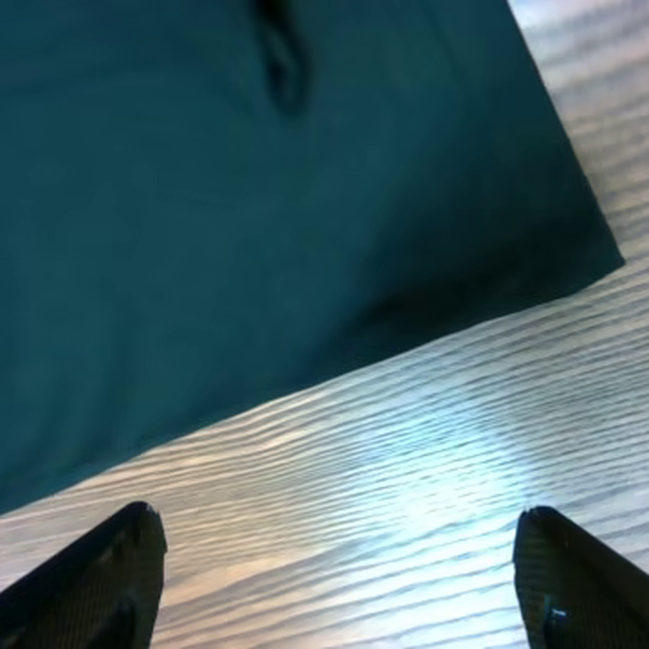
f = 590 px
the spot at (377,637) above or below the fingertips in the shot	below
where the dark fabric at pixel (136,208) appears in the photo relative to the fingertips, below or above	above
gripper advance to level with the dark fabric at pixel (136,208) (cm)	13
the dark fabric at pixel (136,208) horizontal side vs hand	left
